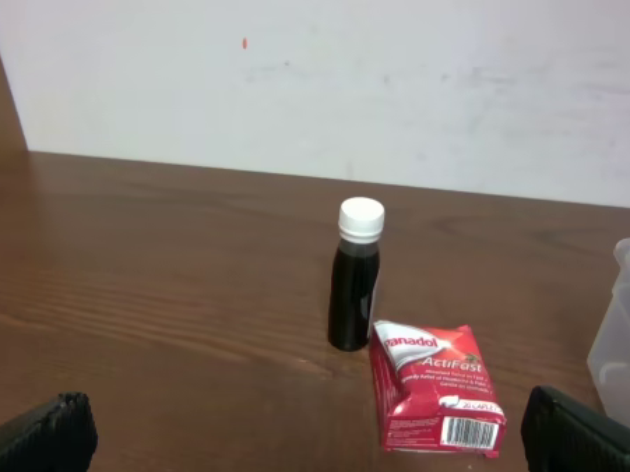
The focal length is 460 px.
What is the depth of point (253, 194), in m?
0.58
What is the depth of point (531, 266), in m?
0.45
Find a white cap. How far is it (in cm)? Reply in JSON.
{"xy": [361, 215], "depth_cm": 29.7}
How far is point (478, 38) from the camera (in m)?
0.50
